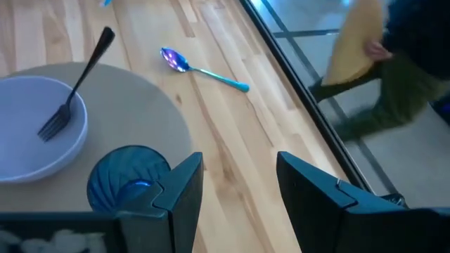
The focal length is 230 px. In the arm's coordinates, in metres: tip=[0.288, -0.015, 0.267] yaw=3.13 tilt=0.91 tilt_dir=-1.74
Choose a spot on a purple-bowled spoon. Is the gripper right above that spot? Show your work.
Purple-bowled spoon: at (175, 60)
Going straight down, the gripper lands at: (194, 229)
Offset right in the image ~ -0.064 m
Offset up in the image ~ 0.316 m
Image right, in the arm's axes = (cos(yaw), sin(yaw)) = (cos(3.13), sin(3.13)) = (-1.000, 0.012)
Image up, in the arm's axes = (-sin(yaw), cos(yaw)) = (-0.012, -1.000)
Move = offset right * image right + offset up * image up = -0.064 * (-1.000, 0.012) + 0.316 * (-0.012, -1.000) = (0.060, -0.317) m
Target = tip + move = (0.288, -0.015) + (0.060, -0.317) = (0.348, -0.332) m
Distance to move = sqrt(0.060**2 + (-0.317)**2) = 0.323 m
Lined up (within 0.02 m)? 0.323 >= 0.02, so no
